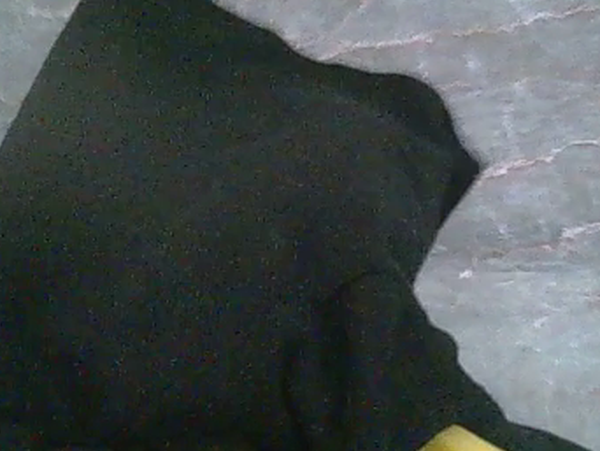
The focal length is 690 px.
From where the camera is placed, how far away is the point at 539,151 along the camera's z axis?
1.020 feet

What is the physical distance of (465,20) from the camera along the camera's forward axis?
1.057ft

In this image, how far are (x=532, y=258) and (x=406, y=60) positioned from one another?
0.352ft

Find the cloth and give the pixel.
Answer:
[192,309]

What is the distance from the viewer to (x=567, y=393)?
28.9 cm

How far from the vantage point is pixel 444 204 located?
30.3cm

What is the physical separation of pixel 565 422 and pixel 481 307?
6.0cm

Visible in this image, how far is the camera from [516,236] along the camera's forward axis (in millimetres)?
302

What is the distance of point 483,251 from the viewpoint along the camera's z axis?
0.981ft

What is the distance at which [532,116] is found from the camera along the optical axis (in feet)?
1.031

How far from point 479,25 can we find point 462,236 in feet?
0.341

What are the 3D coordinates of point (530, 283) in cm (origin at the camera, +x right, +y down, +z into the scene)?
(10.2, 2.6, 29.8)

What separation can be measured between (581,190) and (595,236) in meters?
0.022

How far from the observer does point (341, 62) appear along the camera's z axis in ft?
1.025

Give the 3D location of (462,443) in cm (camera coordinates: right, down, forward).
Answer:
(2.0, 2.6, 8.3)
